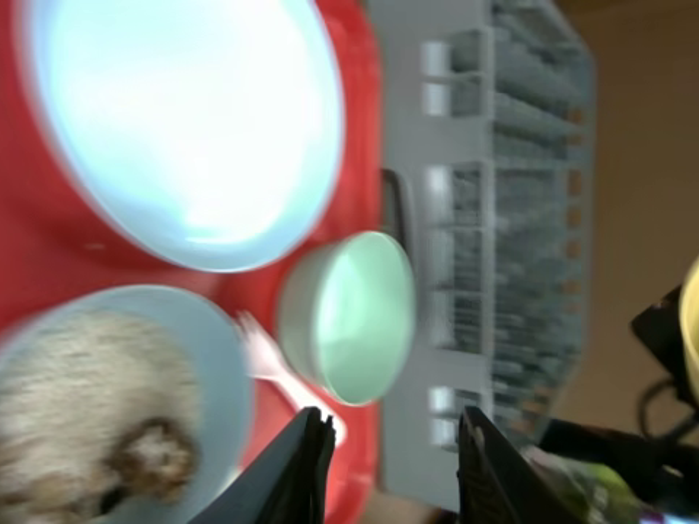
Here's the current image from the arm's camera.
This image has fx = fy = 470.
The surface at (354, 80): more than 20 cm from the lens or not?
Answer: Yes
How far apart are the surface at (354, 80) and the surface at (283, 128) in real space, point to point?
Answer: 9.3 cm
Give me the range from the camera to the surface at (201, 42).
Answer: 25.6 cm
Straight-line distance, the surface at (284, 472) to the surface at (351, 168)?
Answer: 32.1 cm
